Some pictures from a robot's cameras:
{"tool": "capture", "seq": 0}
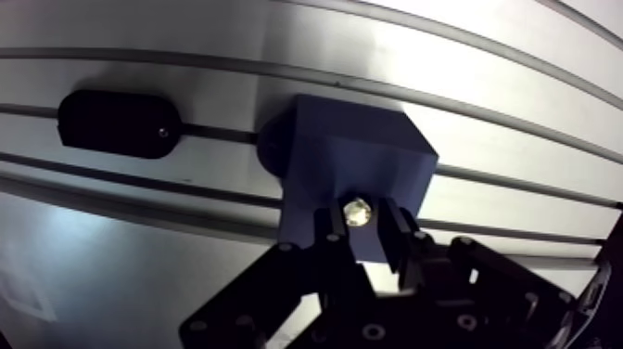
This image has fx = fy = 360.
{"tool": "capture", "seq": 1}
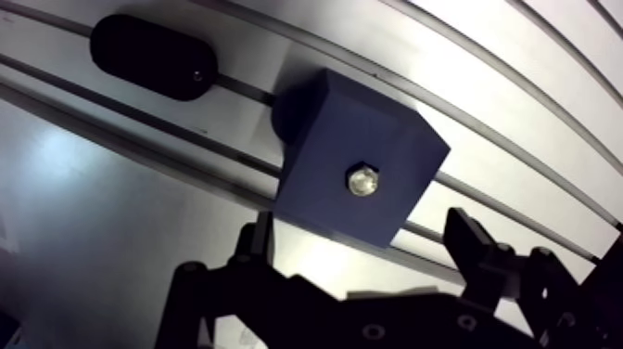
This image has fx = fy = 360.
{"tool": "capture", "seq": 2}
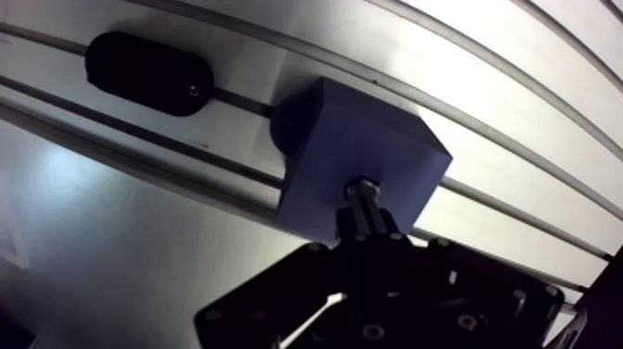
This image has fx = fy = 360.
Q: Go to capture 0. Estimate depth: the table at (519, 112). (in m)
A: 0.230
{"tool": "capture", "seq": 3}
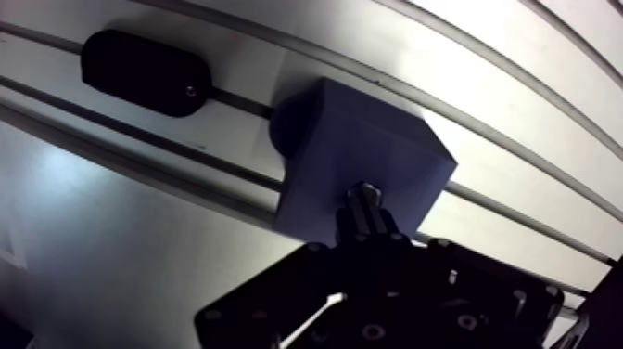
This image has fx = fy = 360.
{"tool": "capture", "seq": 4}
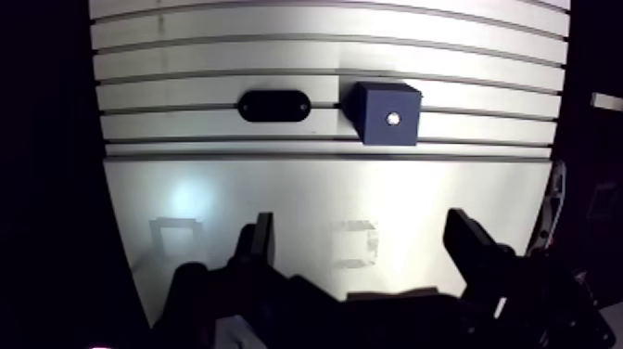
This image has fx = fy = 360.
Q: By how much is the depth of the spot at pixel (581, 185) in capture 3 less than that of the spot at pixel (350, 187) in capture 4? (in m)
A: 0.308
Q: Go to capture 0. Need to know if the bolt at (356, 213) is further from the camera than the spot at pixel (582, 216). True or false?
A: False.
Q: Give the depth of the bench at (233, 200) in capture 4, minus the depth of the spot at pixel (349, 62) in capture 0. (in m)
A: 0.341
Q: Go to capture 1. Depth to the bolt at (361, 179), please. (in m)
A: 0.190
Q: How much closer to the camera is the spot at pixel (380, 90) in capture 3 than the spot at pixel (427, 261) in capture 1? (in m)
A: 0.081
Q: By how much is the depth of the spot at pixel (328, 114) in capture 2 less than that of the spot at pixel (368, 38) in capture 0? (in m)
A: 0.041
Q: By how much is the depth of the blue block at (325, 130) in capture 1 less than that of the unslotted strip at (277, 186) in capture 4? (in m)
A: 0.372
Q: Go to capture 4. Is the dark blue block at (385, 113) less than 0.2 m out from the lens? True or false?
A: False.
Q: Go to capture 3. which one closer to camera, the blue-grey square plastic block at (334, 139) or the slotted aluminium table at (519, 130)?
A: blue-grey square plastic block
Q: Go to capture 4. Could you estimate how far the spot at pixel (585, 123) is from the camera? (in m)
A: 1.474
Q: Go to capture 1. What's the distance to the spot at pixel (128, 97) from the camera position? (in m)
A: 0.247
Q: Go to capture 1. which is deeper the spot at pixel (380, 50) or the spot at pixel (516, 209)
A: spot at pixel (516, 209)
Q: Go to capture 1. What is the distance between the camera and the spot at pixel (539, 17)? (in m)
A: 0.207
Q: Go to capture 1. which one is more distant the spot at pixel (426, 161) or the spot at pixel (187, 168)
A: spot at pixel (187, 168)
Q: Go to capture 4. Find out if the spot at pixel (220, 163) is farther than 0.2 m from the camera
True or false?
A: True.
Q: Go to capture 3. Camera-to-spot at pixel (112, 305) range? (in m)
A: 0.334
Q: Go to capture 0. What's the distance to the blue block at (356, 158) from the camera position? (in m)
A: 0.175
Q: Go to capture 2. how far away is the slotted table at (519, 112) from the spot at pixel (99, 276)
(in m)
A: 0.415
